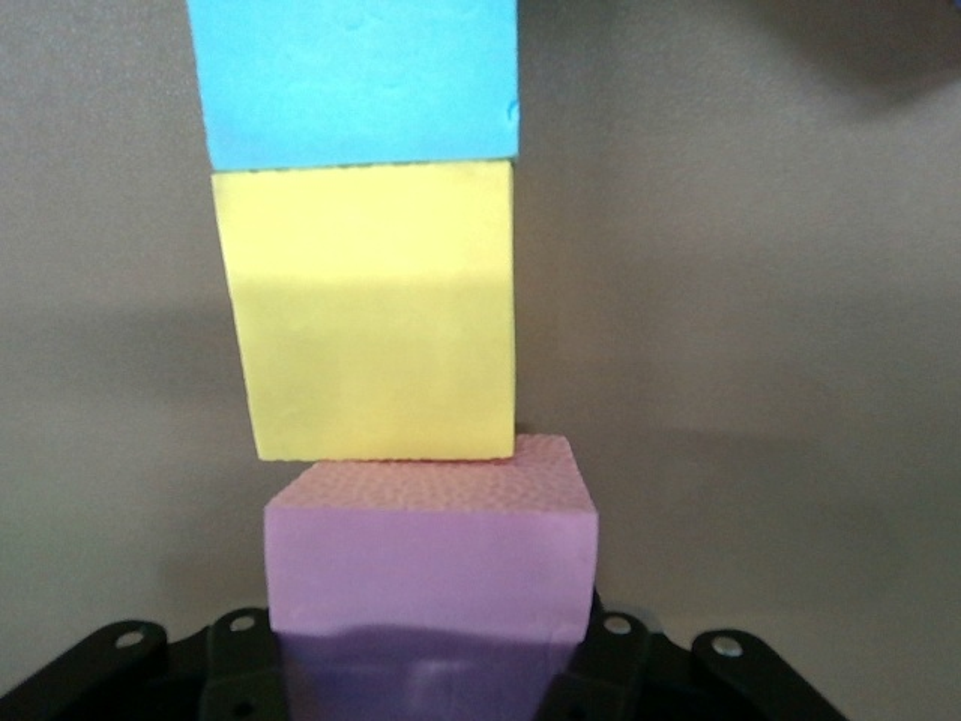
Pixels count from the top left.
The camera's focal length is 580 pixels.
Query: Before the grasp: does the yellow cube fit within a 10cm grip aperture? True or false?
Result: true
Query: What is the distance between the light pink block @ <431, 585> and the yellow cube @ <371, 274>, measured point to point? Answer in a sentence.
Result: That's roughly 6.3cm.
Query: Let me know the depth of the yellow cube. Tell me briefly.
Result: Roughly 12.2cm from the viewpoint.
